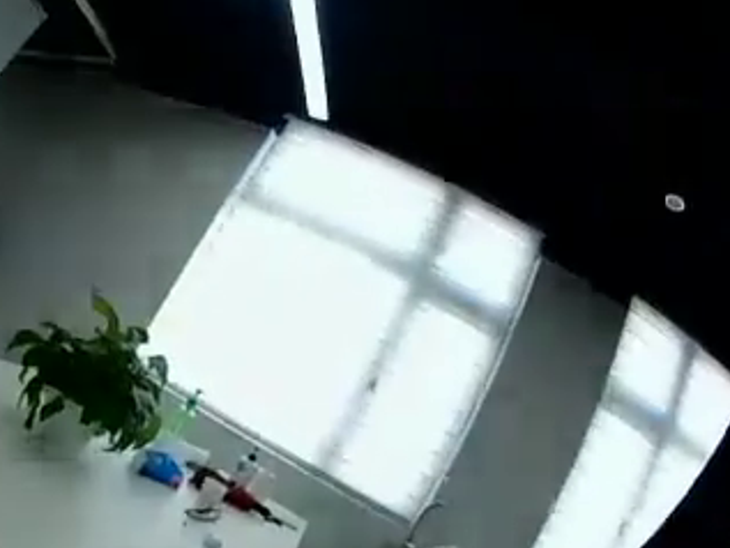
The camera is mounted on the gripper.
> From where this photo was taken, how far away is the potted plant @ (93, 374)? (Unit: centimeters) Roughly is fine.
90 cm
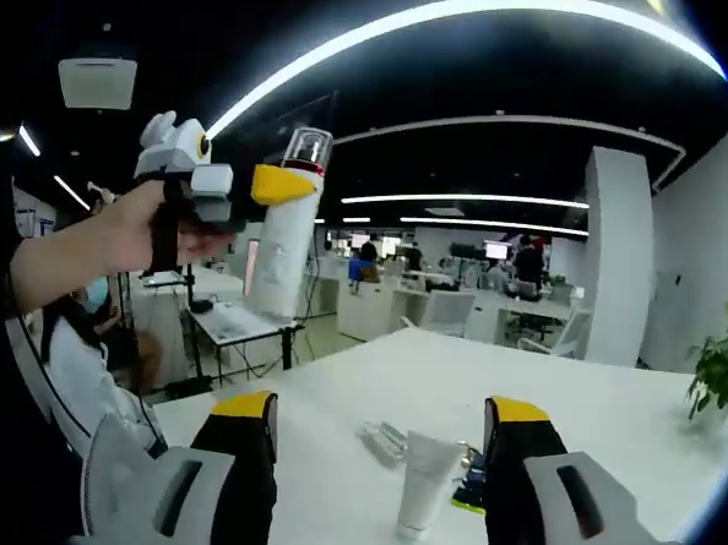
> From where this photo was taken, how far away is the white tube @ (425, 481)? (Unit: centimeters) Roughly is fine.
20 cm
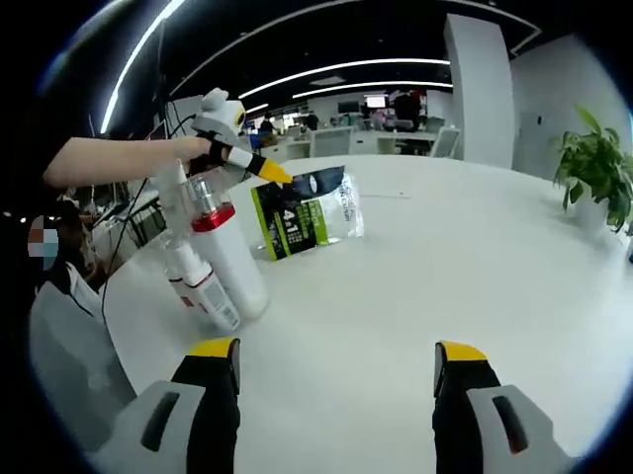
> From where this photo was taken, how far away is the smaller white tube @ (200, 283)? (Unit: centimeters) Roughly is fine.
16 cm
